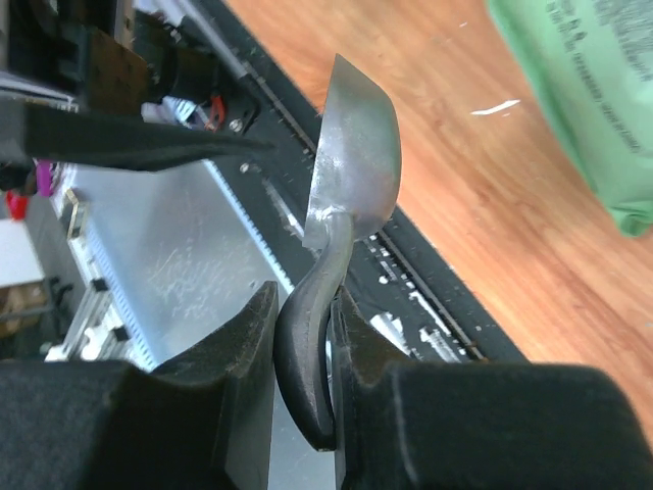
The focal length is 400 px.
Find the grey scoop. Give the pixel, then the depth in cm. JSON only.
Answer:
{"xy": [357, 143], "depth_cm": 16.7}

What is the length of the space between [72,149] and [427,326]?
0.982ft

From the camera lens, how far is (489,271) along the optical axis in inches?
12.42

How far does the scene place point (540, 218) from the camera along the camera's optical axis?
29.0 cm

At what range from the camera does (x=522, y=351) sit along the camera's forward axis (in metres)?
0.30

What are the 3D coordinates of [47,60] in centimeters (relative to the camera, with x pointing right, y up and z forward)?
(-11.5, 7.6, 16.3)

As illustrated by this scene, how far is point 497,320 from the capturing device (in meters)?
0.31

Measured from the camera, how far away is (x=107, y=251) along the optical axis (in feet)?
2.43

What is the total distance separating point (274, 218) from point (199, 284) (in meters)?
0.18

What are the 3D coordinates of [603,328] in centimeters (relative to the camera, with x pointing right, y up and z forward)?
(19.3, -5.9, 27.0)

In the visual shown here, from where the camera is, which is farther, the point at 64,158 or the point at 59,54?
the point at 59,54

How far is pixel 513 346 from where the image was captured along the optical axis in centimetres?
32.0

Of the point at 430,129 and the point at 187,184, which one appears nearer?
the point at 430,129

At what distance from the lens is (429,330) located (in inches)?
13.90

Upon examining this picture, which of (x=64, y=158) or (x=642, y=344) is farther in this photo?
(x=642, y=344)

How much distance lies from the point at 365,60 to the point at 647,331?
0.31 m

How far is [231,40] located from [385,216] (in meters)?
0.42

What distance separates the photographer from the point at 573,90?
226 millimetres
